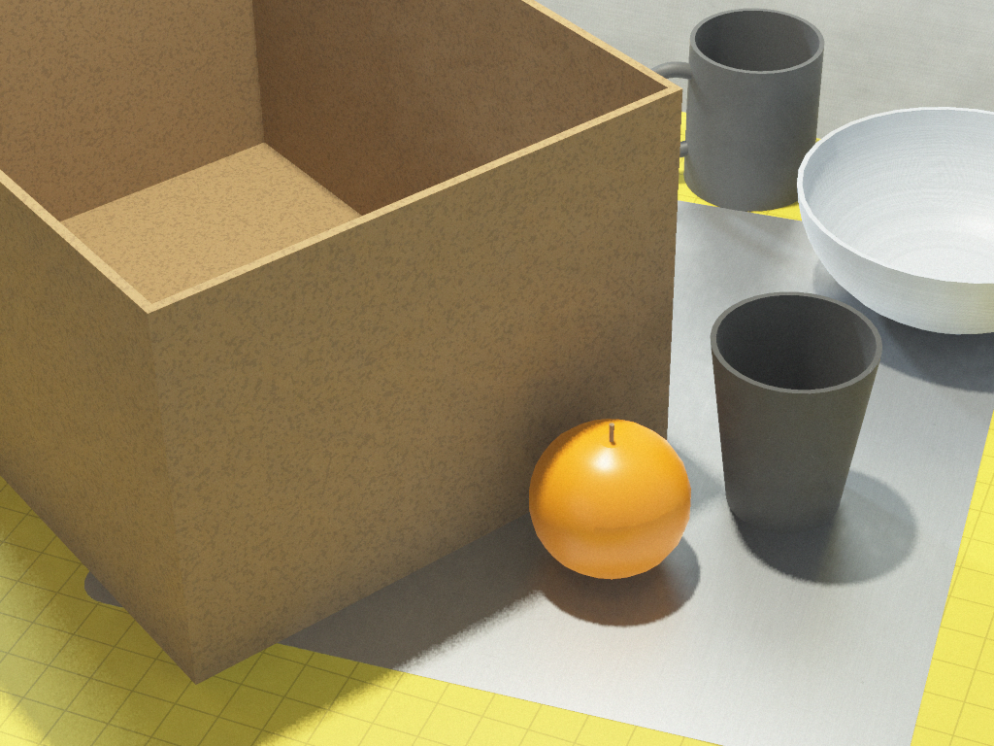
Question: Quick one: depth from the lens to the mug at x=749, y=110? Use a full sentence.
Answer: The distance between the lens and the mug at x=749, y=110 is 136.0 cm.

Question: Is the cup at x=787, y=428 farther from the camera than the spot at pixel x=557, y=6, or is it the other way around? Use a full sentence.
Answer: As for the cup at x=787, y=428 and the spot at pixel x=557, y=6, the farther away is the spot at pixel x=557, y=6.

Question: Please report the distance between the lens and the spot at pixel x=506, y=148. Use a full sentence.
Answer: The image puts the spot at pixel x=506, y=148 at a depth of 123.2 cm.

